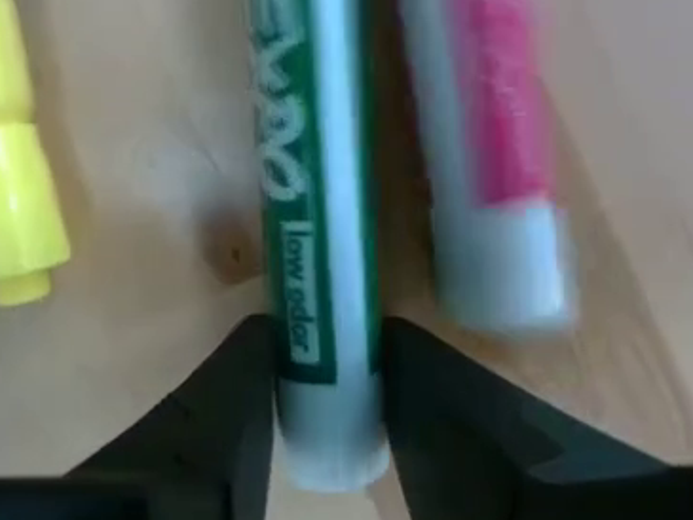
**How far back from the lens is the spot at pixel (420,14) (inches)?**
It's 3.2 in away.

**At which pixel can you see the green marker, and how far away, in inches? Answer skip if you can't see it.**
(308,190), 3.2 in

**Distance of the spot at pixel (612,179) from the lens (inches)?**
It's 4.0 in away.

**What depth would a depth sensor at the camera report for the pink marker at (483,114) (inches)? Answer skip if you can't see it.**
That's 3.2 in.

